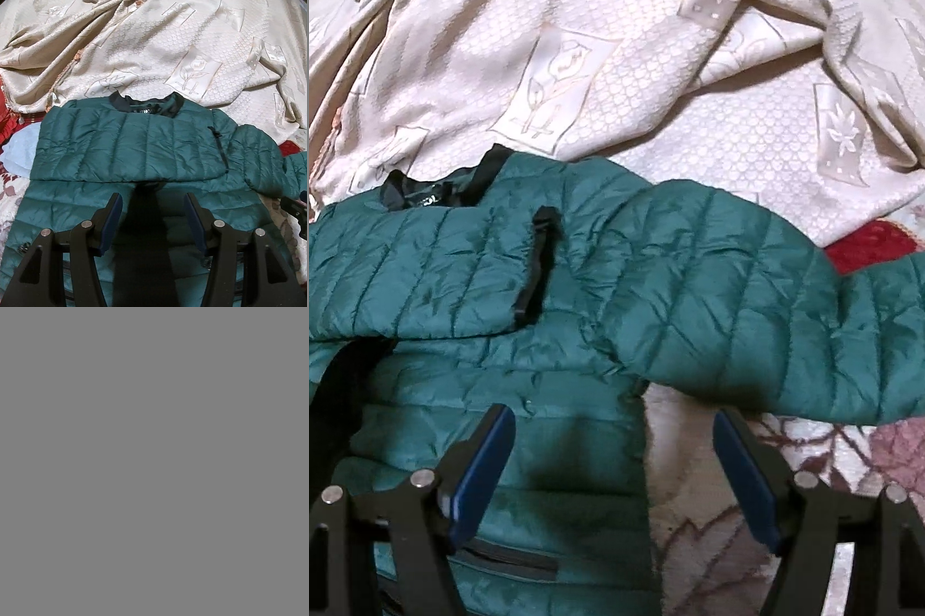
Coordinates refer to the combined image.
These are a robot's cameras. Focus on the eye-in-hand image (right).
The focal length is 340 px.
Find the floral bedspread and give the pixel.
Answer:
(903,469)

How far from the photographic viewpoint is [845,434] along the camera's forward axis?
0.194 m

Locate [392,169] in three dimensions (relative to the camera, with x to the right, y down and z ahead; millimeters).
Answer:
(-296, -188, 351)

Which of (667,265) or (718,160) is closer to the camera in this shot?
(667,265)

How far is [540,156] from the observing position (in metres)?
0.334

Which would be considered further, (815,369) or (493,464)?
(815,369)

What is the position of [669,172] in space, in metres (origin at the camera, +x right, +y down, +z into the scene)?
(0.059, -0.152, 0.355)

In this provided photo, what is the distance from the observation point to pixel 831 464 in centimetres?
17.7

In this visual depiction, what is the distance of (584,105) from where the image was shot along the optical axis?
331 millimetres

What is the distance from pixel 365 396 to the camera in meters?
0.200

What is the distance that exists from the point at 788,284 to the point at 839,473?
0.488ft

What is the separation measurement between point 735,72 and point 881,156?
0.750ft

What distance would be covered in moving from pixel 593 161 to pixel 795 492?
32.4 cm

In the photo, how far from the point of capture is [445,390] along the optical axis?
200mm

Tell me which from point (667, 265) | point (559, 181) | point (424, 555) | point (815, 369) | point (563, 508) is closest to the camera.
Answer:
point (424, 555)

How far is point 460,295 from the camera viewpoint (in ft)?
0.792

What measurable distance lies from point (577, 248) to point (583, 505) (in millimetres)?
201

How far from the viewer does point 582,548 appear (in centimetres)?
13.0
